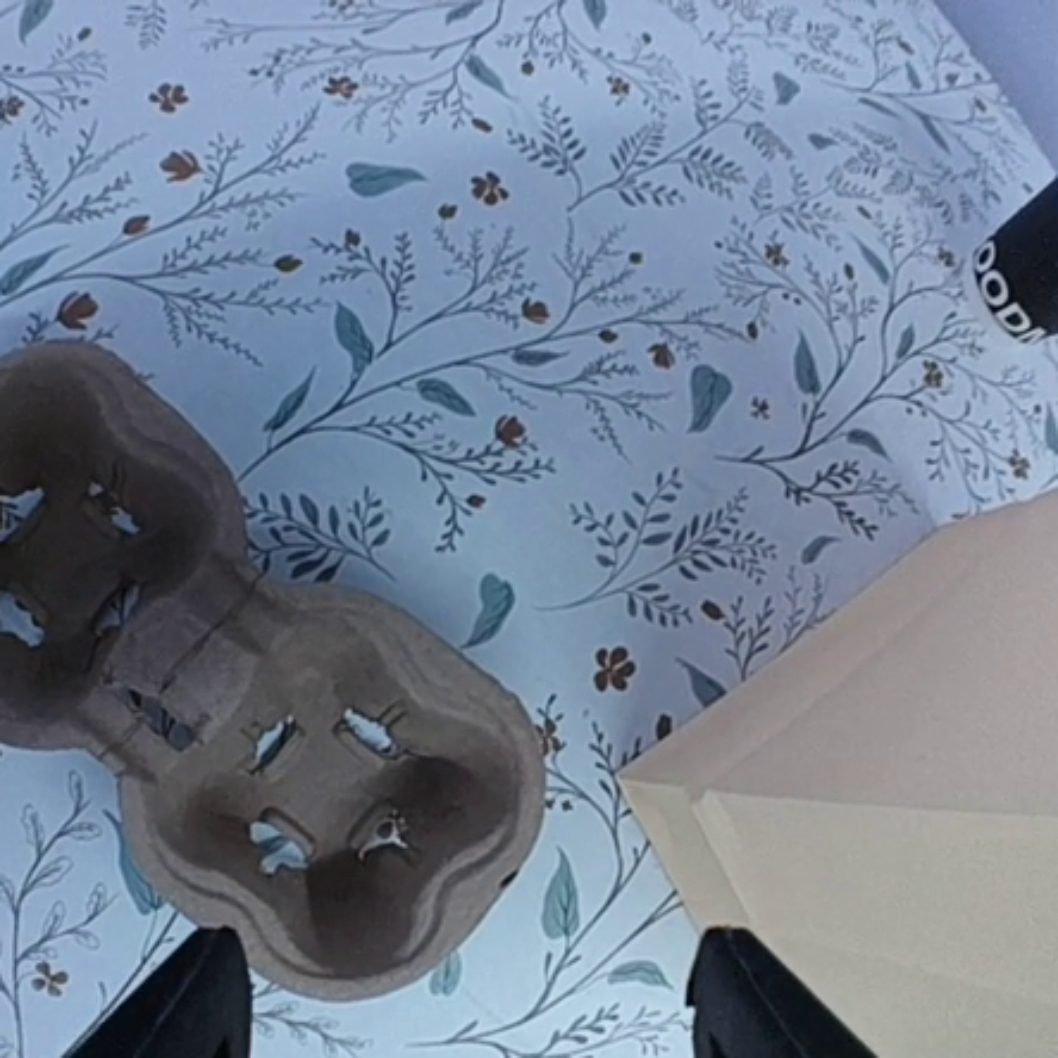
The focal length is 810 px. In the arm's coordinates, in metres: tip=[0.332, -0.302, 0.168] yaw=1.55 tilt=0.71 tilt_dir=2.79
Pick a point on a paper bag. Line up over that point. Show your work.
Paper bag: at (966, 808)
Going straight down, the gripper lands at: (332, 831)
Offset right in the picture ≈ 0.099 m
Offset up in the picture ≈ 0.012 m
Picture right, in the arm's axes = (cos(yaw), sin(yaw)) = (cos(1.55), sin(1.55)) = (0.021, 1.000)
Picture up, in the arm's axes = (-sin(yaw), cos(yaw)) = (-1.000, 0.021)
Move = offset right · picture right + offset up · picture up = 0.099 · (0.021, 1.000) + 0.012 · (-1.000, 0.021) = (-0.010, 0.099) m
Target = tip + move = (0.332, -0.302) + (-0.010, 0.099) = (0.322, -0.203) m
Distance to move = √((-0.010)² + 0.099²) = 0.100 m
Lined up before the move (within 0.02 m)? 0.100 ≥ 0.02, so no
